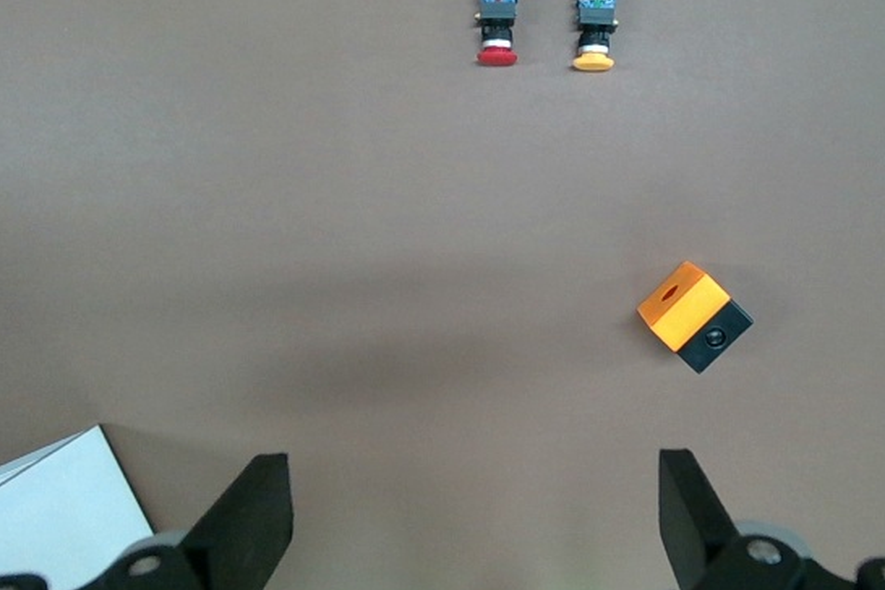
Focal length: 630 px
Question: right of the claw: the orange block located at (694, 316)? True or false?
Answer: true

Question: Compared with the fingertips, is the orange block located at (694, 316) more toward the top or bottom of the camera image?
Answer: top

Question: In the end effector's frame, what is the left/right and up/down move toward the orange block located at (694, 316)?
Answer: right: 17.8 centimetres and down: 6.3 centimetres

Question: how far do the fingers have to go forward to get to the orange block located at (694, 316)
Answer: about 40.3 centimetres

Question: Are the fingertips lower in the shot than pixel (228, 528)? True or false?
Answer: false

